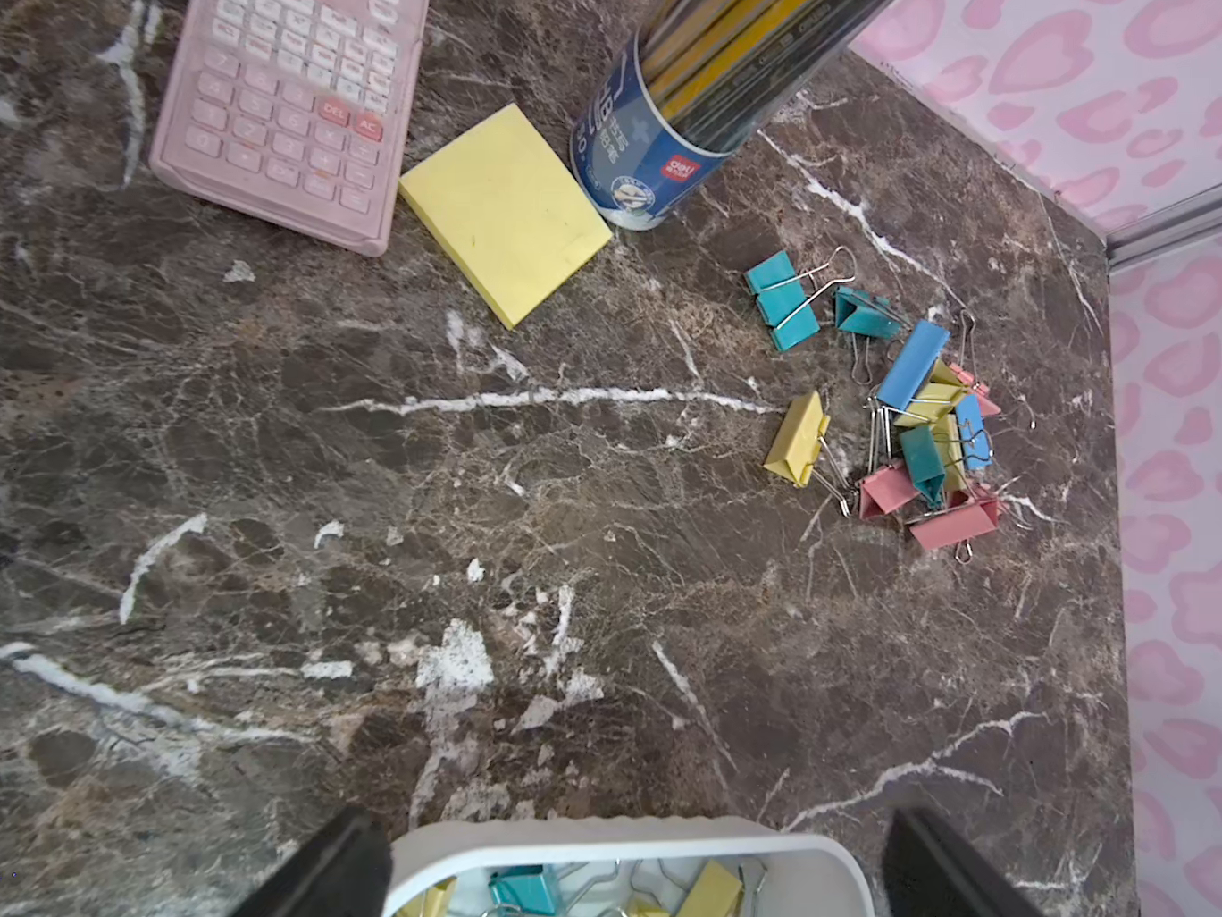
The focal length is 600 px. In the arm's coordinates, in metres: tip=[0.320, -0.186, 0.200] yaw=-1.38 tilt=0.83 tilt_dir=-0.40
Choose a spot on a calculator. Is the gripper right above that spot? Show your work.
Calculator: at (295, 62)
Spot straight below the gripper: (405, 703)
Offset right in the picture ≈ -0.063 m
Offset up in the picture ≈ 0.237 m
Picture right, in the arm's axes = (cos(yaw), sin(yaw)) = (cos(-1.38), sin(-1.38)) = (0.190, -0.982)
Picture up, in the arm's axes = (-sin(yaw), cos(yaw)) = (0.982, 0.190)
Move = offset right · picture right + offset up · picture up = -0.063 · (0.190, -0.982) + 0.237 · (0.982, 0.190) = (0.221, 0.107) m
New position = tip + move = (0.320, -0.186) + (0.221, 0.107) = (0.541, -0.079) m
Length of the move = √(0.221² + 0.107²) = 0.246 m
Lined up (within 0.02 m)? 0.246 ≥ 0.02, so no
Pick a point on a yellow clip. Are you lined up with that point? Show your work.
Yellow clip: at (795, 449)
Spot straight below the gripper: (405, 703)
Offset right in the picture ≈ 0.206 m
Offset up in the picture ≈ 0.124 m
Picture right, in the arm's axes = (cos(yaw), sin(yaw)) = (cos(-1.38), sin(-1.38)) = (0.190, -0.982)
Picture up, in the arm's axes = (-sin(yaw), cos(yaw)) = (0.982, 0.190)
Move = offset right · picture right + offset up · picture up = 0.206 · (0.190, -0.982) + 0.124 · (0.982, 0.190) = (0.161, -0.179) m
New position = tip + move = (0.320, -0.186) + (0.161, -0.179) = (0.481, -0.365) m
Length of the move = √(0.161² + (-0.179)²) = 0.241 m
Lined up (within 0.02 m)? 0.241 ≥ 0.02, so no
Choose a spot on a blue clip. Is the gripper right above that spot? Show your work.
Blue clip: at (920, 352)
Spot straight below the gripper: (405, 703)
Offset right in the picture ≈ 0.278 m
Offset up in the picture ≈ 0.183 m
Picture right, in the arm's axes = (cos(yaw), sin(yaw)) = (cos(-1.38), sin(-1.38)) = (0.190, -0.982)
Picture up, in the arm's axes = (-sin(yaw), cos(yaw)) = (0.982, 0.190)
Move = offset right · picture right + offset up · picture up = 0.278 · (0.190, -0.982) + 0.183 · (0.982, 0.190) = (0.233, -0.238) m
New position = tip + move = (0.320, -0.186) + (0.233, -0.238) = (0.553, -0.424) m
Length of the move = √(0.233² + (-0.238)²) = 0.333 m
Lined up (within 0.02 m)? 0.333 ≥ 0.02, so no
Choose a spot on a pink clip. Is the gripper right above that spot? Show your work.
Pink clip: at (884, 490)
Spot straight below the gripper: (405, 703)
Offset right in the picture ≈ 0.289 m
Offset up in the picture ≈ 0.110 m
Picture right, in the arm's axes = (cos(yaw), sin(yaw)) = (cos(-1.38), sin(-1.38)) = (0.190, -0.982)
Picture up, in the arm's axes = (-sin(yaw), cos(yaw)) = (0.982, 0.190)
Move = offset right · picture right + offset up · picture up = 0.289 · (0.190, -0.982) + 0.110 · (0.982, 0.190) = (0.163, -0.263) m
New position = tip + move = (0.320, -0.186) + (0.163, -0.263) = (0.483, -0.449) m
Length of the move = √(0.163² + (-0.263)²) = 0.309 m
Lined up (within 0.02 m)? 0.309 ≥ 0.02, so no
